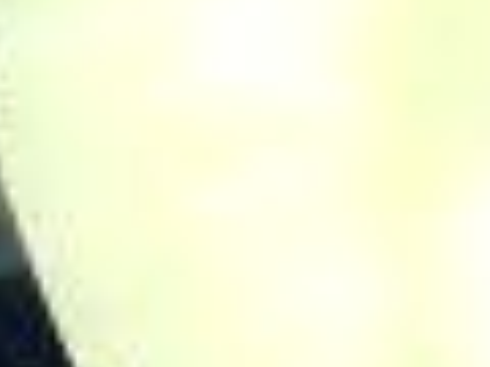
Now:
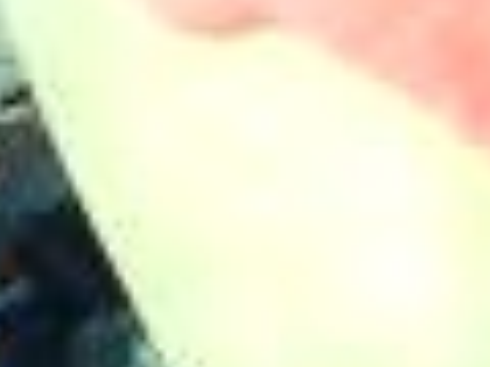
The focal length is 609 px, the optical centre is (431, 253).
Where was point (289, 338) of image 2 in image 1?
[226, 366]
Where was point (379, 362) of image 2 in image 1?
out of view
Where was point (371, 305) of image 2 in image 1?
[310, 318]
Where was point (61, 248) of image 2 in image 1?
out of view
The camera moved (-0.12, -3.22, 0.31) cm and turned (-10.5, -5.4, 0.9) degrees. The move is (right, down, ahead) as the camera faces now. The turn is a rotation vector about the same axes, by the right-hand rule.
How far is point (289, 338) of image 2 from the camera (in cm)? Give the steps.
Same point in image 1: (226, 366)
Lens distortion: too large to triangulate
Depth by eye ≈ 24.1 cm
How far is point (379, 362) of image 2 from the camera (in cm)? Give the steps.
Same point in image 1: out of view, so can't triangulate
Depth by eye ≈ 20.9 cm
